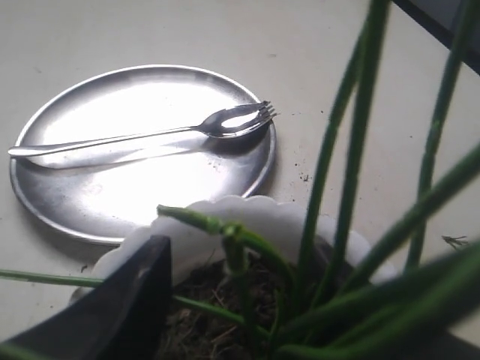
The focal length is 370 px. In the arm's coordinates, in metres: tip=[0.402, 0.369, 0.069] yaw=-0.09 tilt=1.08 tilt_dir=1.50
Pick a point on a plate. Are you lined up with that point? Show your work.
Plate: at (67, 202)
Going straight down, the gripper lands at: (238, 355)
Gap right in the image ≈ -0.127 m
Gap up in the image ≈ 0.103 m
Image right, in the arm's axes = (cos(yaw), sin(yaw)) = (cos(-0.09), sin(-0.09)) = (0.996, -0.090)
Image up, in the arm's axes = (-sin(yaw), cos(yaw)) = (0.090, 0.996)
Move = gap right × image right + gap up × image up = -0.127 × (0.996, -0.090) + 0.103 × (0.090, 0.996) = (-0.117, 0.114) m
Target = tip + move = (0.402, 0.369) + (-0.117, 0.114) = (0.285, 0.483) m
Distance to move = √((-0.117)² + 0.114²) = 0.163 m
Lined up (within 0.02 m)? 0.163 ≥ 0.02, so no
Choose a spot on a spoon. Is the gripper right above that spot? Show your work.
Spoon: at (151, 135)
Going straight down, the gripper lands at: (238, 355)
Gap right in the image ≈ -0.078 m
Gap up in the image ≈ 0.180 m
Image right, in the arm's axes = (cos(yaw), sin(yaw)) = (cos(-0.09), sin(-0.09)) = (0.996, -0.090)
Image up, in the arm's axes = (-sin(yaw), cos(yaw)) = (0.090, 0.996)
Move = gap right × image right + gap up × image up = -0.078 × (0.996, -0.090) + 0.180 × (0.090, 0.996) = (-0.061, 0.186) m
Target = tip + move = (0.402, 0.369) + (-0.061, 0.186) = (0.341, 0.555) m
Distance to move = √((-0.061)² + 0.186²) = 0.196 m
Lined up (within 0.02 m)? 0.196 ≥ 0.02, so no
